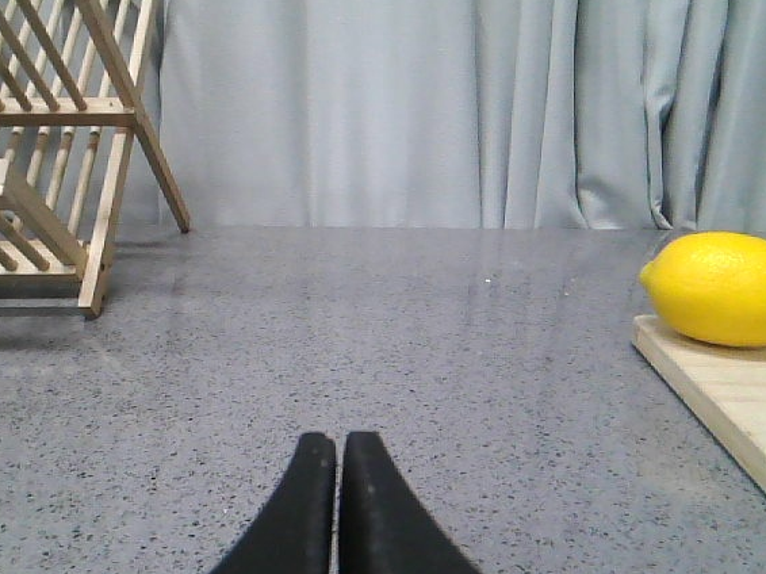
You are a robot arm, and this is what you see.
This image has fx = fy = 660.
From the fingertips, the distance to the pale board at pixel <723, 383> comes to 11 inches.
The whole lemon at pixel <708, 283> is positioned to the gripper's right.
Only counting the approach direction, the whole lemon at pixel <708, 283> is forward of the fingertip plane by 9 inches.
